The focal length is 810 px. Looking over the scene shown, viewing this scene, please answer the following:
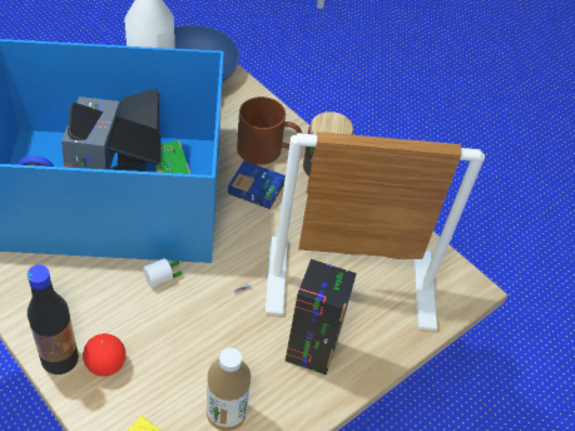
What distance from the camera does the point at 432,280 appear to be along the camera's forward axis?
1373 mm

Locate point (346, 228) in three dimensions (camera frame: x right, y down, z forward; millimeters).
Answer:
(91, 21, 1267)

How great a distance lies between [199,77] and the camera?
146.7 centimetres

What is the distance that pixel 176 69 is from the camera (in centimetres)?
145.2

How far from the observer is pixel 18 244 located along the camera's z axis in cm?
136.3

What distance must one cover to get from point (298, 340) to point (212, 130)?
1.683ft

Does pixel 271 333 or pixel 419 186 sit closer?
pixel 419 186

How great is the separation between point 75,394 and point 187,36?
0.850 metres

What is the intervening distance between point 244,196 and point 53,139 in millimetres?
397

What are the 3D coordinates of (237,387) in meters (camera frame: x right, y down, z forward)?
(-0.069, 0.239, 1.118)

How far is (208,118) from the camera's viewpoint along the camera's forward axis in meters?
1.545

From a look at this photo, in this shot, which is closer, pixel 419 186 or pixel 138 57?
pixel 419 186

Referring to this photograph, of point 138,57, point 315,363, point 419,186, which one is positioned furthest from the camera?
point 138,57

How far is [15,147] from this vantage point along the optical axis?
1.533 metres

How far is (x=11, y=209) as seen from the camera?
4.237 ft

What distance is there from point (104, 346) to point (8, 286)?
9.56 inches

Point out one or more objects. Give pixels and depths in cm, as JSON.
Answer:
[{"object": "bottle", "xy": [228, 391], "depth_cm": 111.7}, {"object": "box", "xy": [256, 184], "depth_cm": 149.5}, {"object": "phone", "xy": [120, 134], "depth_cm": 132.6}, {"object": "mug", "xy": [262, 140], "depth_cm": 151.5}]

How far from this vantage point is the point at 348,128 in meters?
1.487
